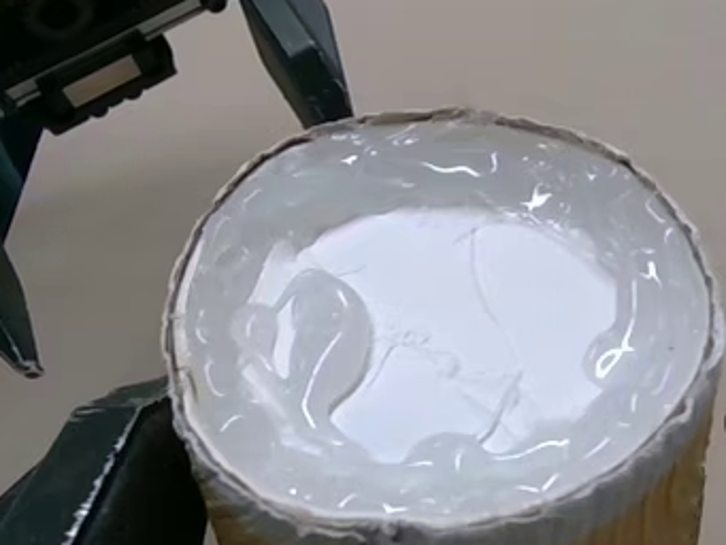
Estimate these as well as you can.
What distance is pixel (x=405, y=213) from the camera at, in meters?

0.093 m.

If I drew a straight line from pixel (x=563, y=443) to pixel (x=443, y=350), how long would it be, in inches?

0.6 in.

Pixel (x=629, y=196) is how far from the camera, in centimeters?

9.1 cm.

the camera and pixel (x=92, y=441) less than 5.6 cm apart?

Nope.

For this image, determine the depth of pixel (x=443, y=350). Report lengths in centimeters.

8.1 cm.

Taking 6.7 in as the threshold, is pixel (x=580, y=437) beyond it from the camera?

Nope.

